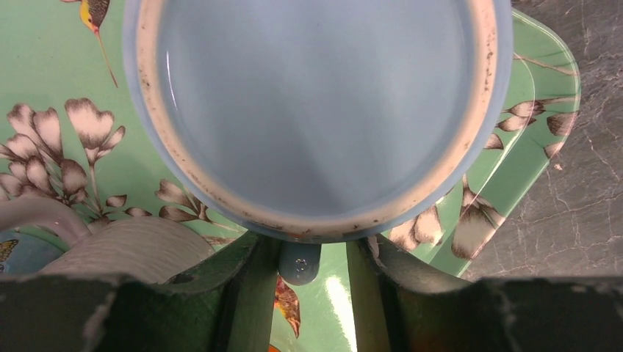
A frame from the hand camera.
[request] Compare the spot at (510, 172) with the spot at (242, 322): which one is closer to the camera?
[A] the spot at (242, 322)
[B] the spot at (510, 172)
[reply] [A] the spot at (242, 322)
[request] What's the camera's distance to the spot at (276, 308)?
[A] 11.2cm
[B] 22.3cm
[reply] [B] 22.3cm
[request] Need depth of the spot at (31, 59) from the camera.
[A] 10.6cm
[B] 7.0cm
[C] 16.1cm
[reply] [C] 16.1cm
